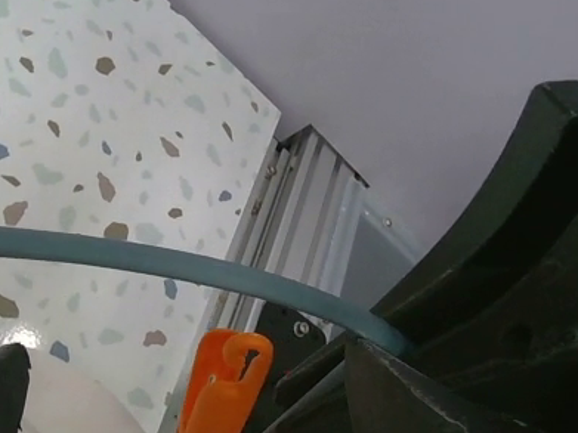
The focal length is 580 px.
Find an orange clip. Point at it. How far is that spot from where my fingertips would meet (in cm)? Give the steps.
Where the fingertips would meet: pixel (187, 349), depth ≈ 14.8 cm
Orange clip: pixel (221, 390), depth ≈ 15.7 cm
Ahead = object depth − fingertip depth = 15.7 − 14.8 = 0.9 cm
Right of the fingertips ≈ 0.9 cm
Down from the fingertips ≈ 1.3 cm
Straight-line distance = √(ahead² + right² + down²) = √(0.9² + 0.9² + 1.3²) = 1.8 cm
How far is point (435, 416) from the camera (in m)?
0.093
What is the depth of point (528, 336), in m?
0.128
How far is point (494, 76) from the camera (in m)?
0.477
